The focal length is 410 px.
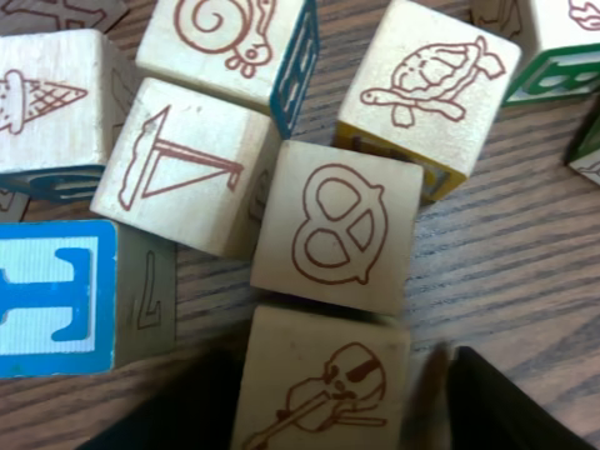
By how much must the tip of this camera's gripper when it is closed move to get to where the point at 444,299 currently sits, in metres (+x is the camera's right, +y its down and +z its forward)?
(0.031, -0.015, 0.008)

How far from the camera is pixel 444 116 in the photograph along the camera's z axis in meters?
0.079

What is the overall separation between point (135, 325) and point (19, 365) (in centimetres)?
2.1

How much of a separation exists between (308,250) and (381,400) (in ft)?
0.099

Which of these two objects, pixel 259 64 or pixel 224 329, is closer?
pixel 259 64

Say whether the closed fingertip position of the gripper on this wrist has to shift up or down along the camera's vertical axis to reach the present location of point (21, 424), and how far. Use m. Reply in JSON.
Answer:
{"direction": "down", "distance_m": 0.018}

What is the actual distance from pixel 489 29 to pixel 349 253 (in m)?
0.073

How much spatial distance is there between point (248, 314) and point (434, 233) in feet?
0.176

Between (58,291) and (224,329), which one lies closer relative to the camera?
(58,291)

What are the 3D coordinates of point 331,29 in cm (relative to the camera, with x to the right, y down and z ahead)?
(0.9, -5.6, 11.6)

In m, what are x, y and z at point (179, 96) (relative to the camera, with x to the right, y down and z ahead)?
(-0.024, -0.026, 0.085)

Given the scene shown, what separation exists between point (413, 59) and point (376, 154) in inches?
0.81

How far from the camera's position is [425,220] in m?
0.106

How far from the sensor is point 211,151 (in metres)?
0.083

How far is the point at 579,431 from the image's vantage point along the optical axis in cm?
9.5

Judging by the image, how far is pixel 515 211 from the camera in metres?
0.104

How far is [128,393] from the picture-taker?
0.108 meters

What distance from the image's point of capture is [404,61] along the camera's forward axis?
3.20 inches

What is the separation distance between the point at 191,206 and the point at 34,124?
39 millimetres

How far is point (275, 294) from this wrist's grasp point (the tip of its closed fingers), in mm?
24

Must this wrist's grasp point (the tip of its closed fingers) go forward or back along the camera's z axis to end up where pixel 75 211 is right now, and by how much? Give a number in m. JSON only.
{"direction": "forward", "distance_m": 0.022}

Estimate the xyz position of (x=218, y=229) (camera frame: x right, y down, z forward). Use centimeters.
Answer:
(-1.6, 0.1, 8.1)

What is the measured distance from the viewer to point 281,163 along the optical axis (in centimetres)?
8.1

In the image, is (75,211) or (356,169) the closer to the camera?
(356,169)

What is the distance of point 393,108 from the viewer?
8.1cm
